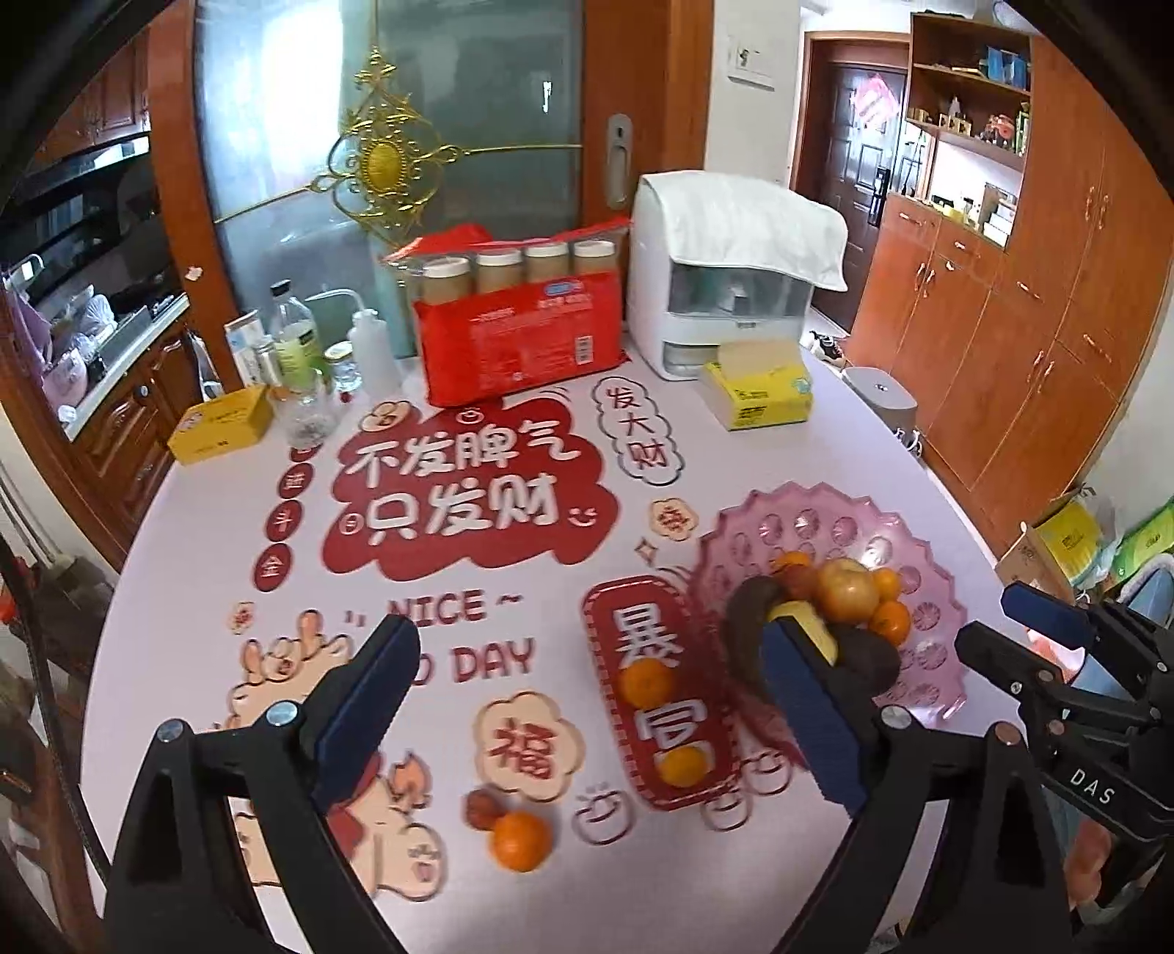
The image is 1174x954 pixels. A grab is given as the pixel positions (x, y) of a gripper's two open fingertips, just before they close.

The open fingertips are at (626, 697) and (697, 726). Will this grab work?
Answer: No

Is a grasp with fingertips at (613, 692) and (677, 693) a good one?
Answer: Yes

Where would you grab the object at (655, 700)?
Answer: [[610, 676], [680, 704]]

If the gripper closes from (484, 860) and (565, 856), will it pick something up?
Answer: Yes

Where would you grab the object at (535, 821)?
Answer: [[511, 801], [534, 883]]

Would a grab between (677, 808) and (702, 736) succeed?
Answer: Yes

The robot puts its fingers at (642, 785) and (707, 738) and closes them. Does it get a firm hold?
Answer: Yes

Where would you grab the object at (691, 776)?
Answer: [[660, 743], [699, 796]]

